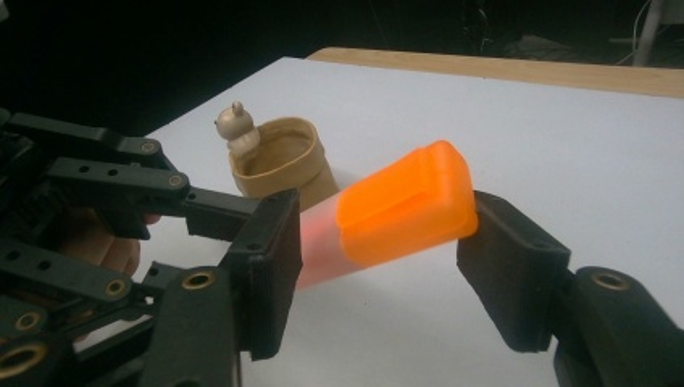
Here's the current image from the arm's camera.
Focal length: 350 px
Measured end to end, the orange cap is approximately 35 millimetres.
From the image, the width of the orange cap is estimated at 23 millimetres.
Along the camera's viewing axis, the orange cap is 81 millimetres out.
